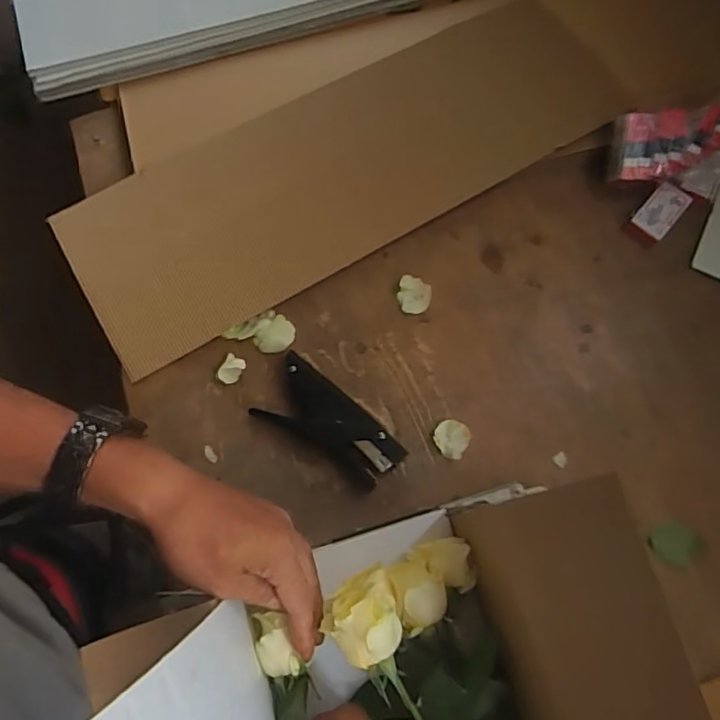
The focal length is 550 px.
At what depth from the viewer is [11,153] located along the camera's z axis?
140.5cm

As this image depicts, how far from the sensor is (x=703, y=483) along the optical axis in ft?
1.75

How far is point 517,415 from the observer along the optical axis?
548mm

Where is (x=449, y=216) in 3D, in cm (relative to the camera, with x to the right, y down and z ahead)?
(9.9, -15.9, 60.9)

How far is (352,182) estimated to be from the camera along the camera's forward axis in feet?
1.96

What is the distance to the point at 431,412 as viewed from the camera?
0.55 metres

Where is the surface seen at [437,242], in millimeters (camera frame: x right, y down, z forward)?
(85, -129, 603)

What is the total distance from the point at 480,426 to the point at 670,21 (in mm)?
538

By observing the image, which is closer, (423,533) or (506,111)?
(423,533)

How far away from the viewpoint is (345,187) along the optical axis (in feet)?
1.96

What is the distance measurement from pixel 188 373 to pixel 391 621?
0.32m

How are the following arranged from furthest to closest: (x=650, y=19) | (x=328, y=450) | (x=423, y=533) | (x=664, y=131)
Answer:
(x=650, y=19), (x=664, y=131), (x=328, y=450), (x=423, y=533)

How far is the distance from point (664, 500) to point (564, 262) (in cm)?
26.2

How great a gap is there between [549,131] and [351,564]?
20.21 inches

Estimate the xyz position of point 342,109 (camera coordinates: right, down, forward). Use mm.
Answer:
(-20, -281, 616)

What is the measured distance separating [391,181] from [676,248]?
319 mm

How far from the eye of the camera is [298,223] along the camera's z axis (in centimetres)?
58.7

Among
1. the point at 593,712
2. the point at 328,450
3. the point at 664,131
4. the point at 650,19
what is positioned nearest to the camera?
the point at 593,712

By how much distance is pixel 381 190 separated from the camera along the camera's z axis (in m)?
0.59

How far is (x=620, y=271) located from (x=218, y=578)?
509 mm

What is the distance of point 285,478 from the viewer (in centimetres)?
53.7

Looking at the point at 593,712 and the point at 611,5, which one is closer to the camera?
the point at 593,712

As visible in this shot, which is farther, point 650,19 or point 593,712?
point 650,19
